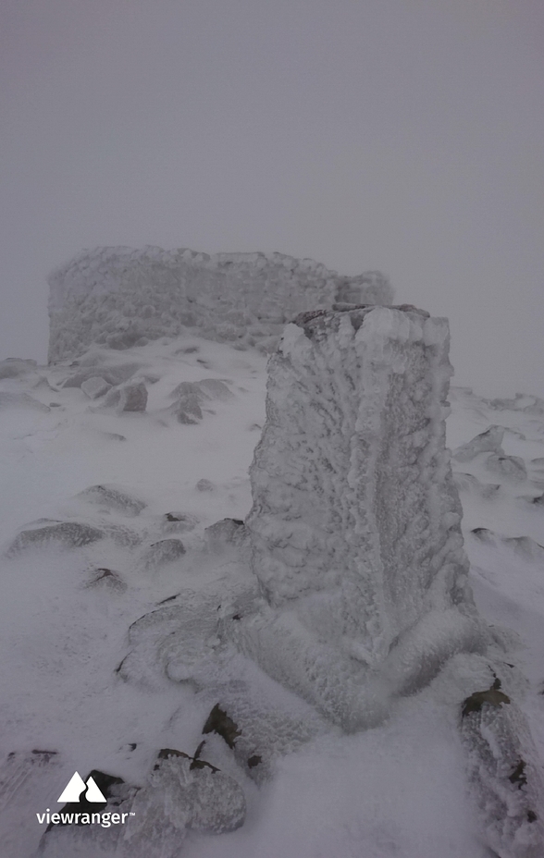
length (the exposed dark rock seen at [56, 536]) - 0.38 m
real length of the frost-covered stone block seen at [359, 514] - 1.32 m
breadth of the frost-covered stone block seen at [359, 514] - 0.66 m
